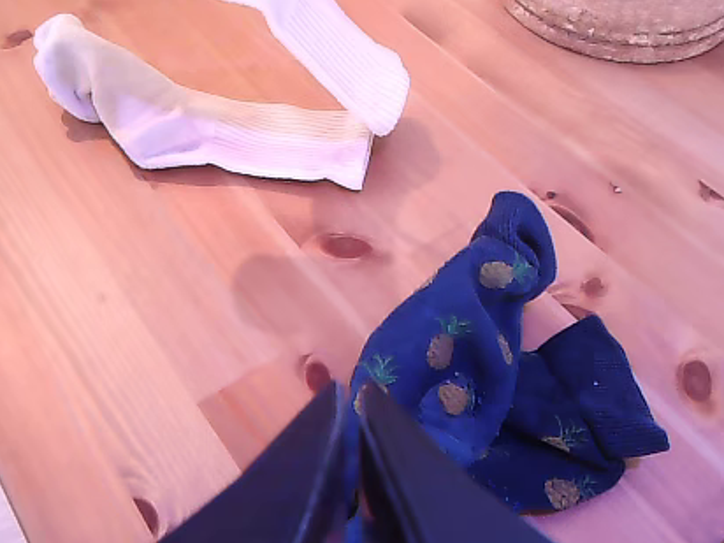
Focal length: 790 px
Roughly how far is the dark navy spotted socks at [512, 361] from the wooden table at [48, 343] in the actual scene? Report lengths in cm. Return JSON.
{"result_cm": 22.1}
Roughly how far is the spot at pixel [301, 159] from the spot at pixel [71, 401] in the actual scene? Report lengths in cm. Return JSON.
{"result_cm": 18.3}
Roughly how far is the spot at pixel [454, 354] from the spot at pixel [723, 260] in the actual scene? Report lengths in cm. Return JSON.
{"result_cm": 20.0}
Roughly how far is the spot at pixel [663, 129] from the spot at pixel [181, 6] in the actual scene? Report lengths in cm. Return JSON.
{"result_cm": 34.5}
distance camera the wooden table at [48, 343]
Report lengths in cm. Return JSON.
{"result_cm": 38.5}
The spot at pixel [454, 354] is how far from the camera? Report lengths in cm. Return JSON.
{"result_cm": 33.7}
